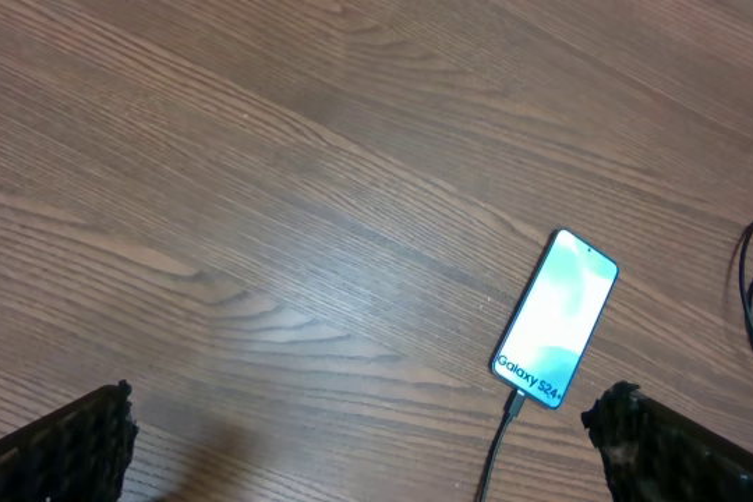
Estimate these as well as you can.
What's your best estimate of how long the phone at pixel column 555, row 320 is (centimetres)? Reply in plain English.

Lengthwise, the phone at pixel column 555, row 320 comes in at around 15.7 centimeters.

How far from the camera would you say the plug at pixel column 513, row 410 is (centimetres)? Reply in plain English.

The plug at pixel column 513, row 410 lies at roughly 40.0 centimeters from the camera.

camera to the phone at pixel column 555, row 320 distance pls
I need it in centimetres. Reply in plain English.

Measured from the camera, the phone at pixel column 555, row 320 is 41.9 centimeters away.

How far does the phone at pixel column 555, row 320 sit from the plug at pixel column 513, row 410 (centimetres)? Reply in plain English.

Measured in 3D, the distance from the plug at pixel column 513, row 410 to the phone at pixel column 555, row 320 is 9.2 centimeters.

